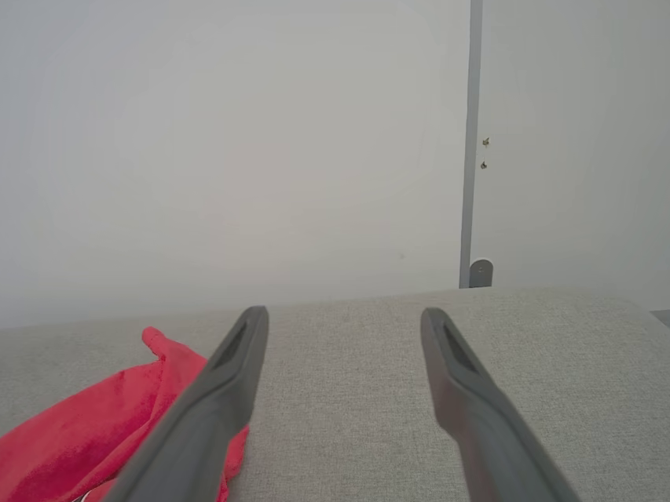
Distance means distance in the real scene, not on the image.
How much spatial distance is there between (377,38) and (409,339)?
381 mm

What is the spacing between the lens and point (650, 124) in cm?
59.3

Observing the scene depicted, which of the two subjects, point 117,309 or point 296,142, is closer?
point 296,142

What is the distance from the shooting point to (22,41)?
1.619 feet

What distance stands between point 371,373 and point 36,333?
45.9cm

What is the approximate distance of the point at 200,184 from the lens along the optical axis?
59.1 cm

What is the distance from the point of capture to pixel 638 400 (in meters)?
0.320

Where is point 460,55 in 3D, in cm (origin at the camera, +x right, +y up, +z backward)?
(16.6, 26.0, -51.0)

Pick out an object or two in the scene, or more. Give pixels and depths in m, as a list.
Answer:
- garment (74, 447): 0.271 m

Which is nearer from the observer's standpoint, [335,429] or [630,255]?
[335,429]

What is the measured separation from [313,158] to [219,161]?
0.138 metres

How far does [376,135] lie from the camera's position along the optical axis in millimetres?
561

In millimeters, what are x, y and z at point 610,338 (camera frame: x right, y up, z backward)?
(280, -89, -388)

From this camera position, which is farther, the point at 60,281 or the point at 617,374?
the point at 60,281

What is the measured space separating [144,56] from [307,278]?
400mm

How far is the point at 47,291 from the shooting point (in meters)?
0.677

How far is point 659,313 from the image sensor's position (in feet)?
2.569

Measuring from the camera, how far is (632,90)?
0.567 metres
